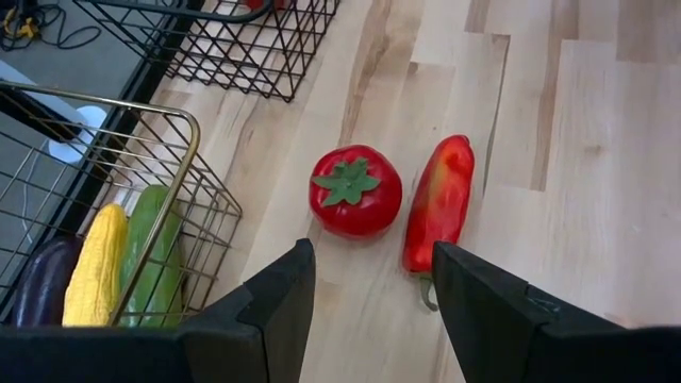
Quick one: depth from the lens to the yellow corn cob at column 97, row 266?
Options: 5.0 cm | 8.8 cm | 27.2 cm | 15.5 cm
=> 27.2 cm
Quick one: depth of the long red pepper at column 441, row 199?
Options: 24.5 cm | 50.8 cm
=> 24.5 cm
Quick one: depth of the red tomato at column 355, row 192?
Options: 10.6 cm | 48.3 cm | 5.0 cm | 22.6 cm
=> 22.6 cm
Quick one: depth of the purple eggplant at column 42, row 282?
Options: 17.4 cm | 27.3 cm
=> 27.3 cm
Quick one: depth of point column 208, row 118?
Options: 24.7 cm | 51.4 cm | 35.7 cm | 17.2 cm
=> 35.7 cm
